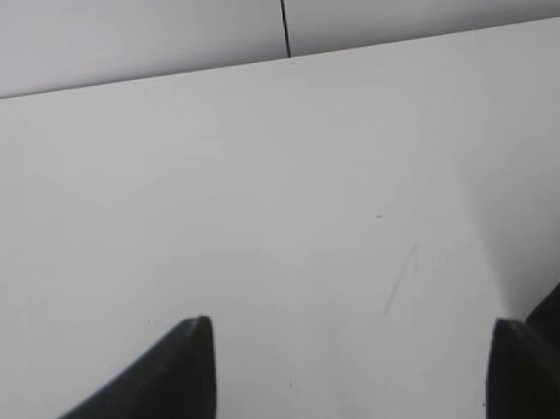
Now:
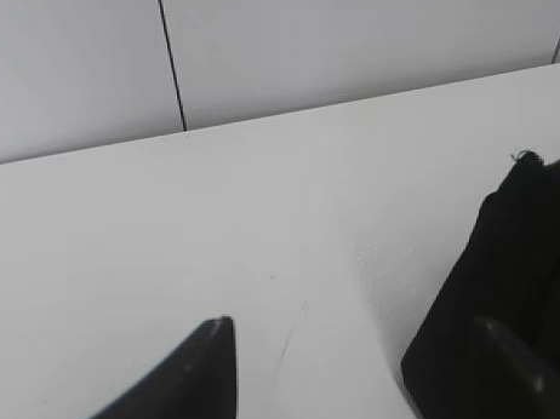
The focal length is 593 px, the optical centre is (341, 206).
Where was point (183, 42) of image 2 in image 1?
out of view
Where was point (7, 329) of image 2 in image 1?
[110, 259]
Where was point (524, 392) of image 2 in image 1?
on the gripper
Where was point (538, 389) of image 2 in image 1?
on the gripper
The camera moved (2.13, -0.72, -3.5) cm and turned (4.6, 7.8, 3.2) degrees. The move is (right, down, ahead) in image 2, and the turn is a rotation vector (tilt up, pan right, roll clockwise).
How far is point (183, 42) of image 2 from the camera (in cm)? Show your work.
In image 1: out of view, so can't triangulate
Depth ≈ 50.1 cm
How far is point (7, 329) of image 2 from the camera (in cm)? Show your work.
In image 1: (110, 259)
Lens distortion: small
Without the rotation = (110, 259) rotated by (-4.6, -7.8, -3.2) degrees = (13, 329)
Shift in x = 13 - 7 = 6 px, too small to triangulate
Depth ≈ 38.8 cm
